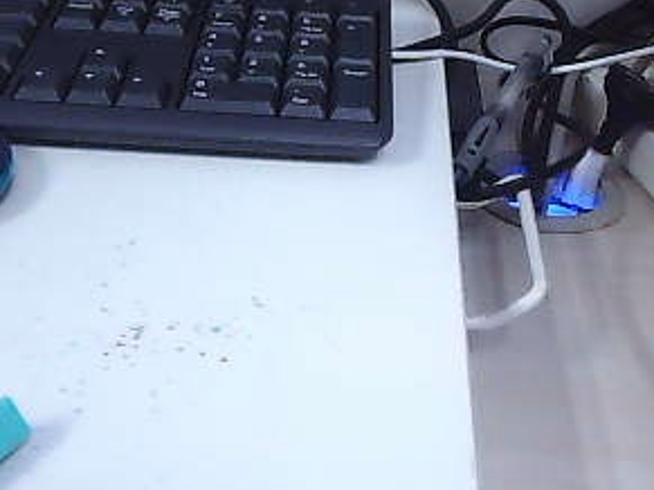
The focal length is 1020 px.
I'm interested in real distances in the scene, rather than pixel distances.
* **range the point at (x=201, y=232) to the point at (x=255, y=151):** 5.6 centimetres
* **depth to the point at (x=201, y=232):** 35.1 centimetres
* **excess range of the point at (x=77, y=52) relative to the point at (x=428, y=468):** 14.9 centimetres
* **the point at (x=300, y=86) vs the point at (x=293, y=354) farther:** the point at (x=300, y=86)
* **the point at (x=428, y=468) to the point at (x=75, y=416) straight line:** 9.3 centimetres
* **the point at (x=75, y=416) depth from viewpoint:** 27.4 centimetres
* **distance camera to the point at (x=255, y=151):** 39.4 centimetres
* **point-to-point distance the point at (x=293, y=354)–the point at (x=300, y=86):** 13.9 centimetres
